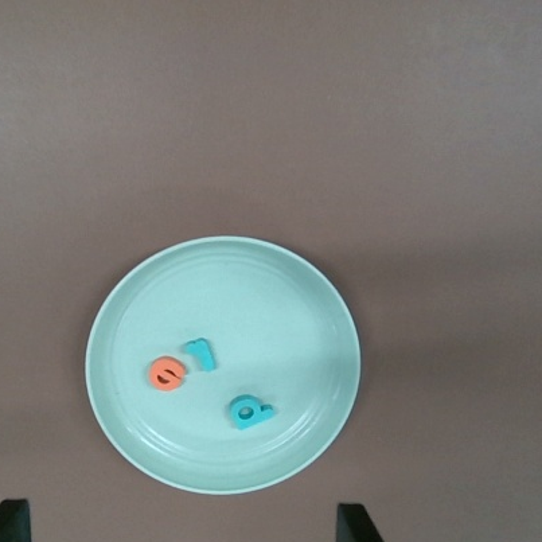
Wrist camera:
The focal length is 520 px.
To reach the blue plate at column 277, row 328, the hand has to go right.
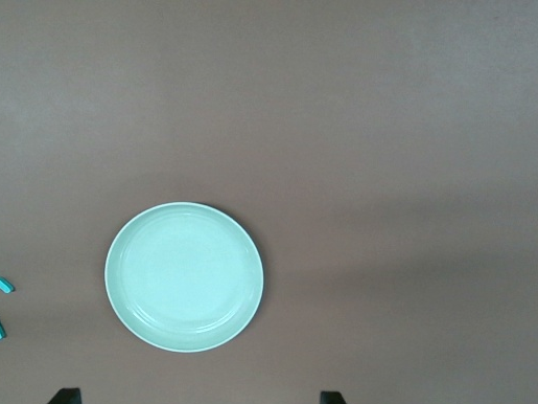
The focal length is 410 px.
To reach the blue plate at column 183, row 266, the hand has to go left.
